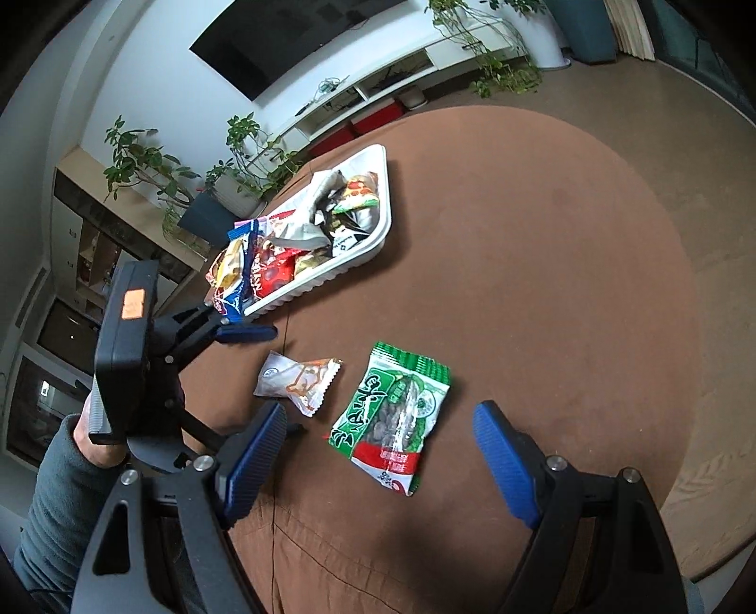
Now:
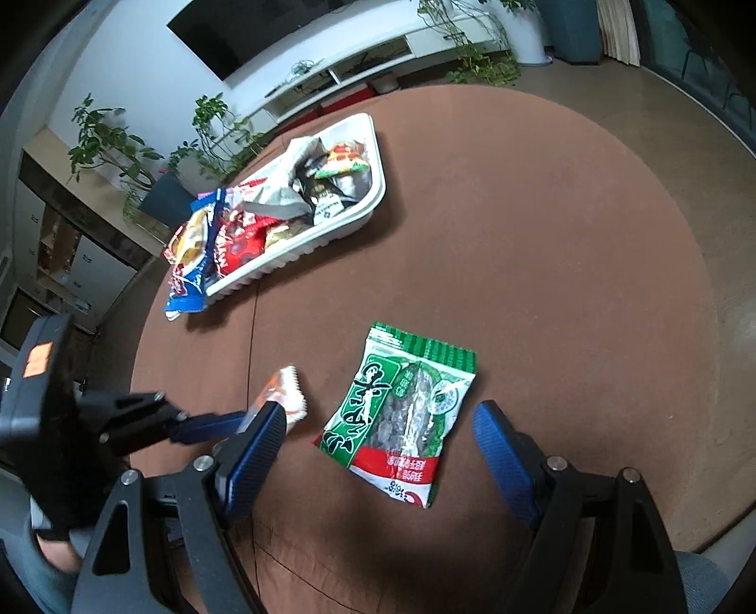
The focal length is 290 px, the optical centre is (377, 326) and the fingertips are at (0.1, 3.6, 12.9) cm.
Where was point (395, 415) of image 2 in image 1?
[389, 417]
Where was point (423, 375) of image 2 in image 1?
[414, 385]
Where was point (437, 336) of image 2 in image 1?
[427, 353]
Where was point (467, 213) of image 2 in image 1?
[465, 240]
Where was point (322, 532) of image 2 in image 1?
[328, 514]
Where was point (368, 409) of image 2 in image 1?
[367, 412]
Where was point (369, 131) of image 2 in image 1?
[382, 163]
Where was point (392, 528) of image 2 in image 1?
[382, 512]
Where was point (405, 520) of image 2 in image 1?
[392, 505]
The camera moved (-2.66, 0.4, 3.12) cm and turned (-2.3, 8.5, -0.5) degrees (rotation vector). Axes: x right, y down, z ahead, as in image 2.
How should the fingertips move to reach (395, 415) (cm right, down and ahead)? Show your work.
Match in image 1: (389, 417)
Lens distortion: small
Without the rotation = (389, 417) rotated by (2.3, -8.5, 0.5) degrees = (345, 405)
Disparity in x = 345 - 395 = -50 px
Pixels from centre = 345 - 377 = -32 px
Depth = (focal length × move right - pixels from centre × move ahead) / disparity = (290 × (-2.66) - (-32) × 3.12) / (-50) = (-771.4 - (-99.84)) / (-50) = -671.56 / (-50) = 13.4 cm
Right of the camera = (x - centre x) × depth / focal length = (395 - 377) × 13.4 / 290 = 0.8 cm
Down from the camera = (y - centre y) × depth / focal length = (415 - 326) × 13.4 / 290 = 4.1 cm
Offset = (right, down, depth) - fingertips = (0.8, 4.1, 13.4) - (0.1, 3.6, 12.9) = (0.7, 0.5, 0.5) cm
Would closing now pinch that exact spot? yes
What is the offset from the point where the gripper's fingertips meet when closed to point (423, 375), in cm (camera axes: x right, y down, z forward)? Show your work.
Match in image 1: (414, 385)
Lens distortion: small
Without the rotation = (414, 385) rotated by (2.3, -8.5, 0.5) degrees = (370, 373)
Disparity in x = 370 - 423 = -53 px
Pixels from centre = 370 - 377 = -7 px
Depth = (focal length × move right - pixels from centre × move ahead) / disparity = (290 × (-2.66) - (-7) × 3.12) / (-53) = (-771.4 - (-21.84)) / (-53) = -749.56 / (-53) = 14.1 cm
Right of the camera = (x - centre x) × depth / focal length = (423 - 377) × 14.1 / 290 = 2.2 cm
Down from the camera = (y - centre y) × depth / focal length = (375 - 326) × 14.1 / 290 = 2.4 cm
Offset = (right, down, depth) - fingertips = (2.2, 2.4, 14.1) - (0.1, 3.6, 12.9) = (2.1, -1.2, 1.2) cm
Would closing now pinch that exact spot? maybe
